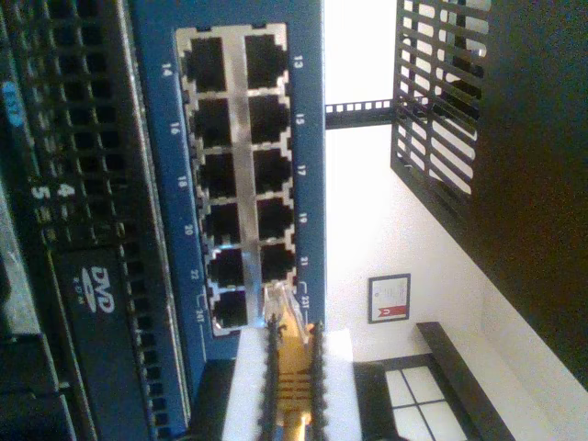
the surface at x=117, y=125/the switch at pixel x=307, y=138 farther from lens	switch at pixel x=307, y=138
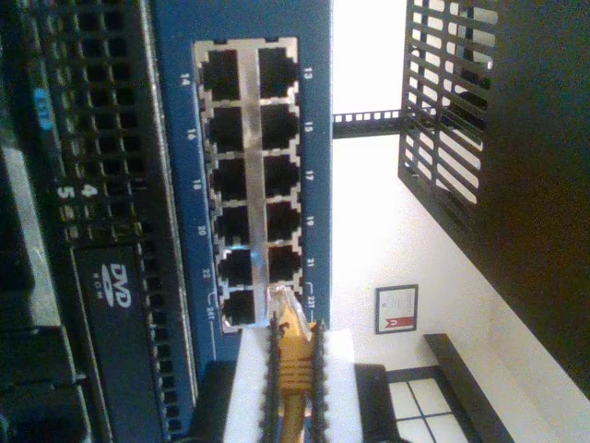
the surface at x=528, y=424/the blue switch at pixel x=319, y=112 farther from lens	surface at x=528, y=424
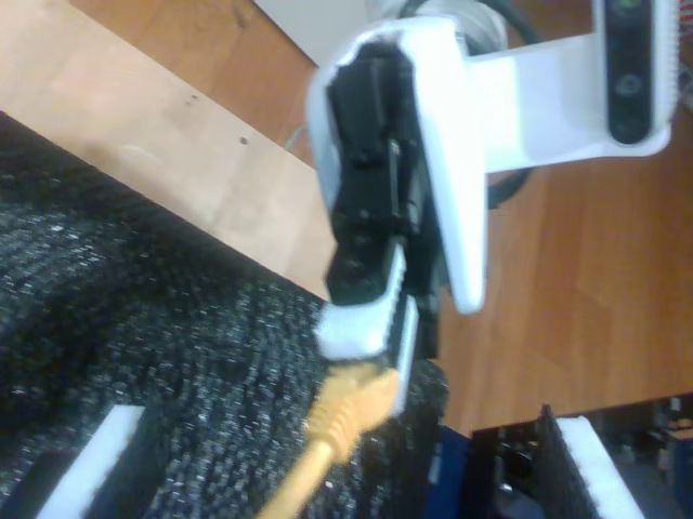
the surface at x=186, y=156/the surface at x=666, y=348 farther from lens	surface at x=666, y=348
